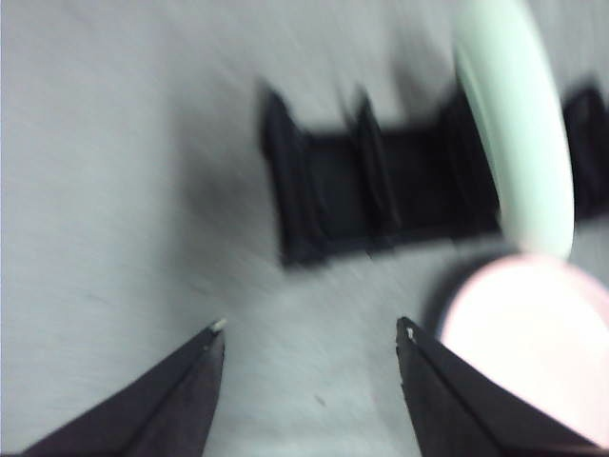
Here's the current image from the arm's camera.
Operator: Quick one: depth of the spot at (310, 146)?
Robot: around 37.9 cm
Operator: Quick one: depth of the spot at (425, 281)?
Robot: around 37.8 cm
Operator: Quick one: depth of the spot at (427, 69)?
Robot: around 45.0 cm
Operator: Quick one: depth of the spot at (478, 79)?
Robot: around 27.4 cm
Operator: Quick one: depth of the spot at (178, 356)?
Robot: around 9.9 cm
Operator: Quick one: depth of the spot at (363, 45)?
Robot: around 44.3 cm
